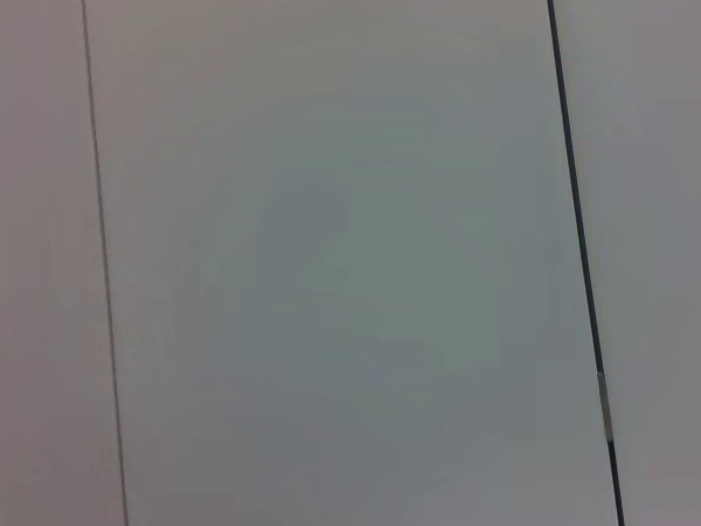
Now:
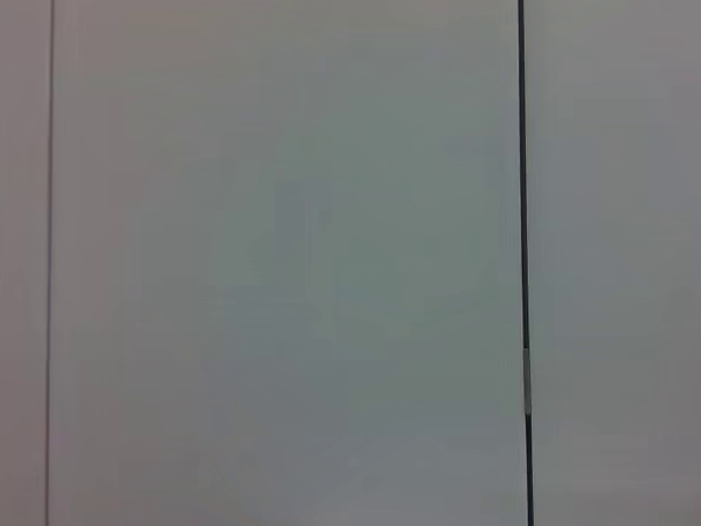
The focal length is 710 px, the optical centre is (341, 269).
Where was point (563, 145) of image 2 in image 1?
[614, 158]
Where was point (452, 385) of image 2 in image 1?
[527, 416]
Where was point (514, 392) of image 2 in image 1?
[593, 418]
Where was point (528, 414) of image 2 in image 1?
[610, 441]
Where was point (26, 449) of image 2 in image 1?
[106, 516]
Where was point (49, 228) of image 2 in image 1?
[108, 296]
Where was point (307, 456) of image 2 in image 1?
[385, 502]
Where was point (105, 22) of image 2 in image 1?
[142, 90]
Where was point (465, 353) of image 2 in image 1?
[537, 383]
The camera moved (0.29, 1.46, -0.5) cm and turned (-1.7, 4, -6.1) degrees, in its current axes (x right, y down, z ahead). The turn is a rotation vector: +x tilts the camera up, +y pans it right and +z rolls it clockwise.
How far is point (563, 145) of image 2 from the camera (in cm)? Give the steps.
Match in image 1: (614, 158)
Lens distortion: small
With the camera's turn undone = (614, 158) rotated by (1.7, -4, 6.1) degrees = (571, 166)
Parallax in y = 166 − 145 = 21 px
Pixels from centre = 166 − 269 = -103 px
Depth = (focal length × move down − pixels from centre × move ahead) ÷ parallax = (710 × 1.46 − (-103) × (-0.5)) ÷ 21 = (1036.6 − 51.5) ÷ 21 = 985.1 ÷ 21 = 46.9 cm
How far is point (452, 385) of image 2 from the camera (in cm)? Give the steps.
Match in image 1: (527, 416)
Lens distortion: small
With the camera's turn undone = (527, 416) rotated by (1.7, -4, 6.1) degrees = (459, 408)
Parallax in y = 408 − 385 = 23 px
Pixels from centre = 408 − 269 = 139 px
Depth = (focal length × move down − pixels from centre × move ahead) ÷ parallax = (710 × 1.46 − 139 × (-0.5)) ÷ 23 = (1036.6 − (-69.5)) ÷ 23 = 1106.1 ÷ 23 = 48.1 cm
